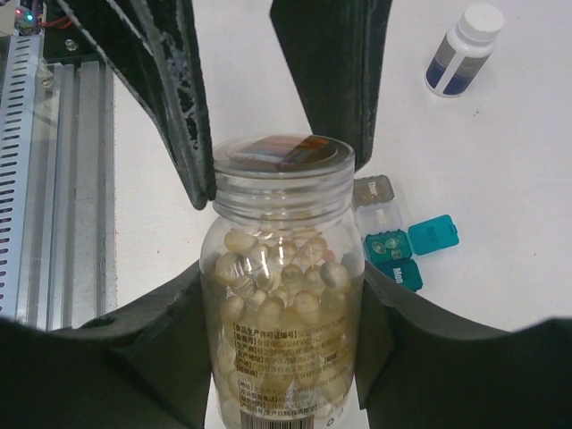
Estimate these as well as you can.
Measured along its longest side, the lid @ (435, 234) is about 0.04 meters.
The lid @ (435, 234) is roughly 0.03 meters across.
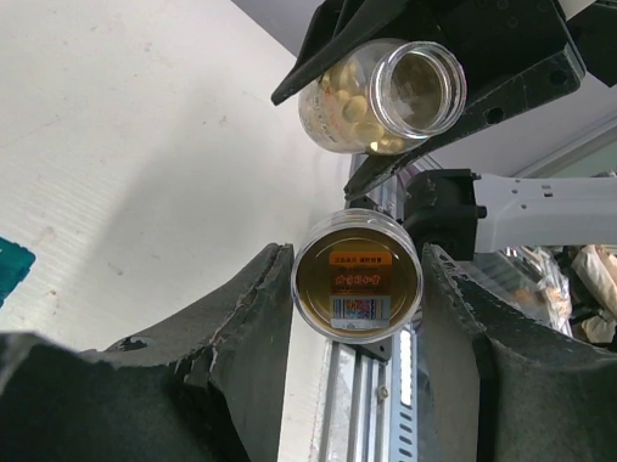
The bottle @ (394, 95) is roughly 0.05 meters across.
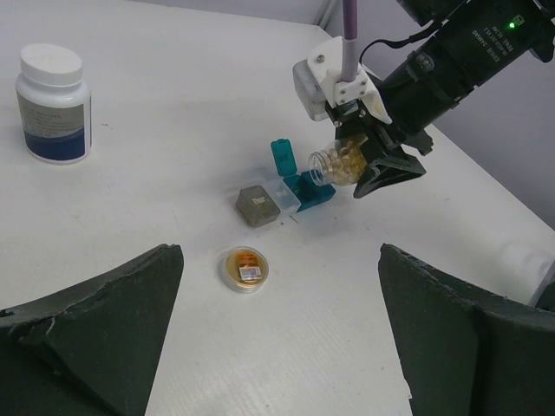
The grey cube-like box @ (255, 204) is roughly 0.03 meters across.
